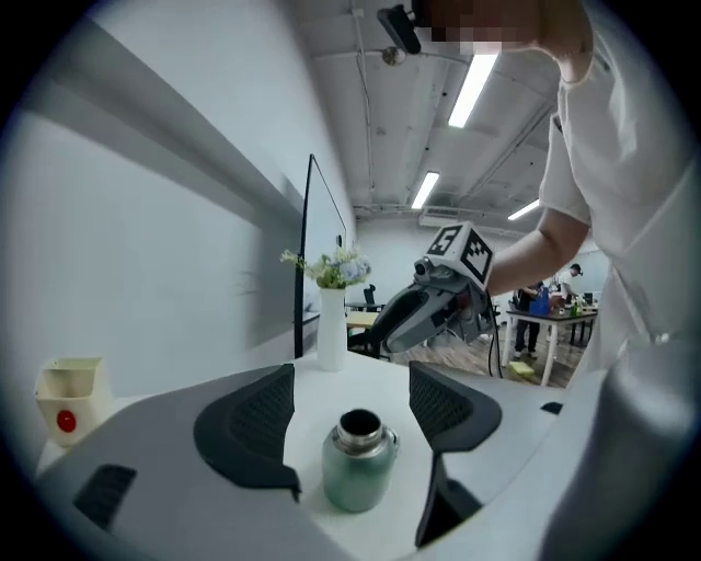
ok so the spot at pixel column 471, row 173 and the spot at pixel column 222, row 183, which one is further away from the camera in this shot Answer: the spot at pixel column 471, row 173
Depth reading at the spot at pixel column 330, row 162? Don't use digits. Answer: one hundred eighty-nine centimetres
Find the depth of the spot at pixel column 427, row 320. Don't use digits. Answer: seventeen centimetres
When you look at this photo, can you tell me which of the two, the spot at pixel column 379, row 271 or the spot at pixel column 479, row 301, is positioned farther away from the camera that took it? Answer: the spot at pixel column 379, row 271
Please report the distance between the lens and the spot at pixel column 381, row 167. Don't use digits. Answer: three hundred five centimetres
